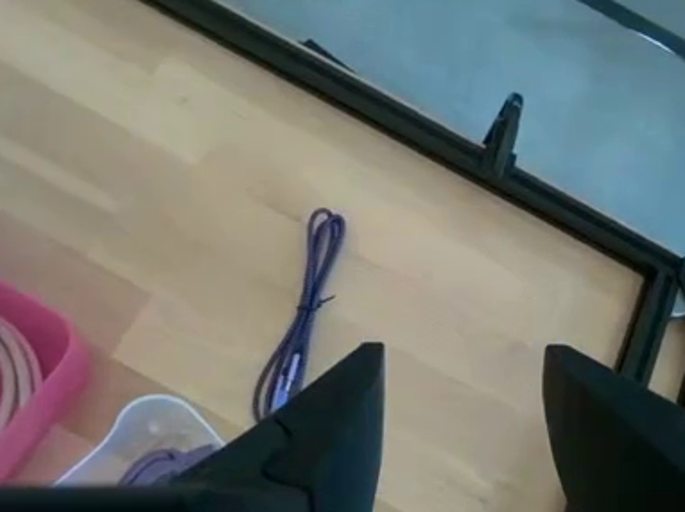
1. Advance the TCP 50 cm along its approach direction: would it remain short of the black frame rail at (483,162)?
no
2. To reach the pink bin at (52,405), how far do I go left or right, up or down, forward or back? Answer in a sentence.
It needs 21.7 cm to the left, 13.3 cm down and 18.4 cm forward.
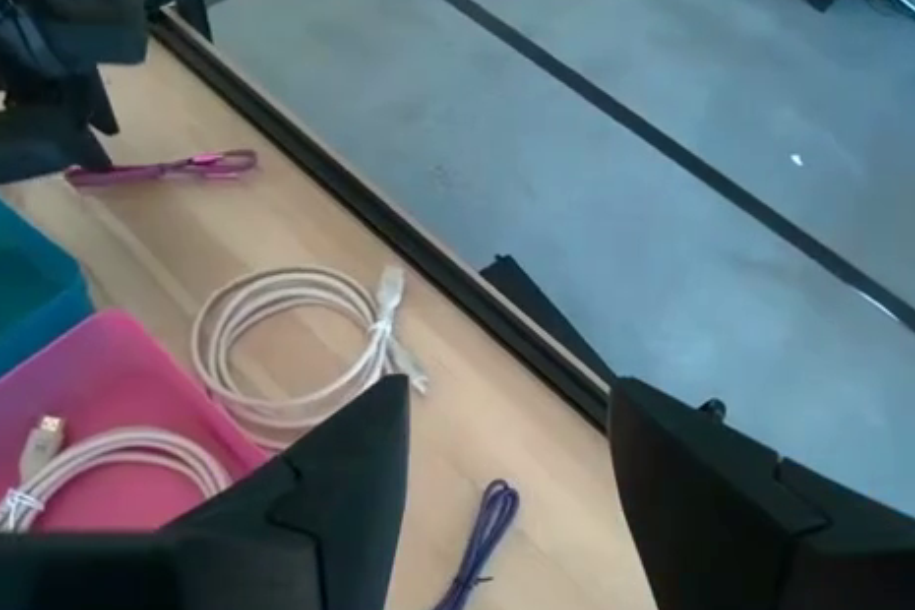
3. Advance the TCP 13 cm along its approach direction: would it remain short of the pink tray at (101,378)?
yes
